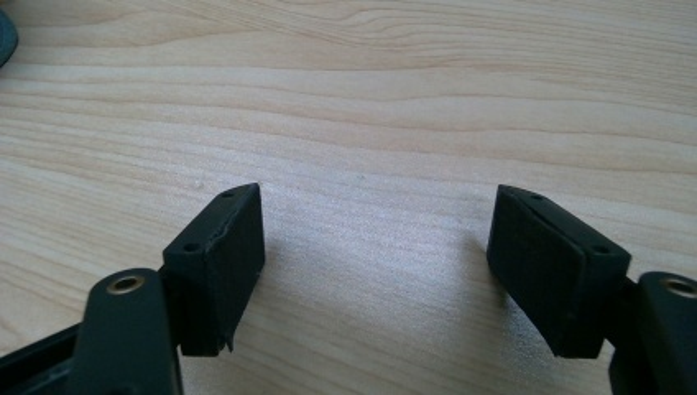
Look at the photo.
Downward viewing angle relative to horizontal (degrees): 61
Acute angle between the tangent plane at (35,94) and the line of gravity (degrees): 90
